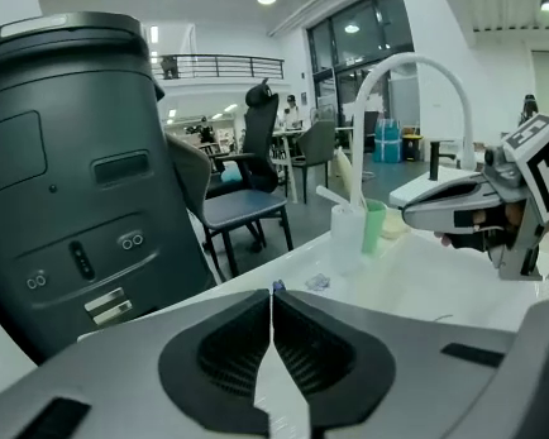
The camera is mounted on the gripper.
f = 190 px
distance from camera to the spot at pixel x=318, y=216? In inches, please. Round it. approx. 68 in
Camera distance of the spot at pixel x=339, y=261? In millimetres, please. approx. 322 mm
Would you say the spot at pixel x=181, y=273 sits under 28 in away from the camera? yes
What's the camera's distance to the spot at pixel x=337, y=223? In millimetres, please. approx. 299 mm
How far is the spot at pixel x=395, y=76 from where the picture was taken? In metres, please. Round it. approx. 3.37 m
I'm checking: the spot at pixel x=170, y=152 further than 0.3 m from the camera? yes
